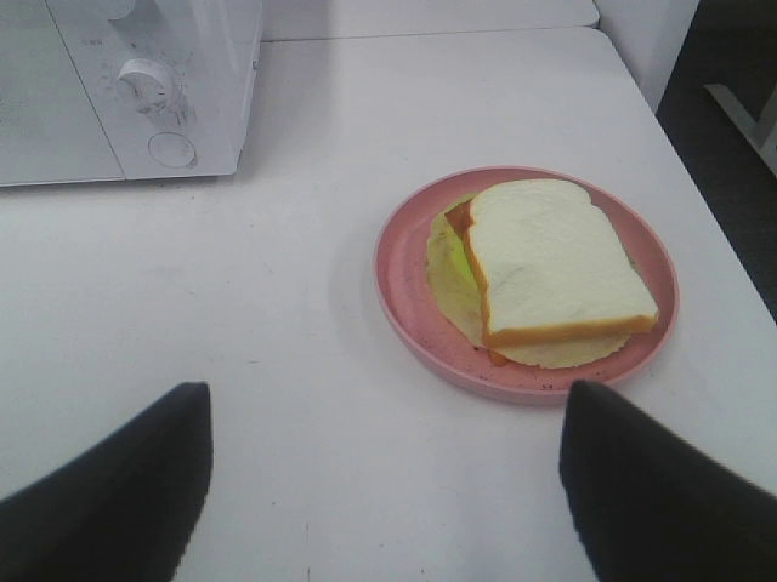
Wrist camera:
(1) Fingers closer to the pink plate at (x=414, y=315) or the round button at (x=171, y=148)?
Solution: the pink plate
(2) Please report the distance between the lens and the white sliced-bread sandwich at (x=556, y=279).
Solution: 0.398 m
(3) Left/right offset of the white sliced-bread sandwich at (x=556, y=279) with respect to the end effector?
Solution: 0.116 m right
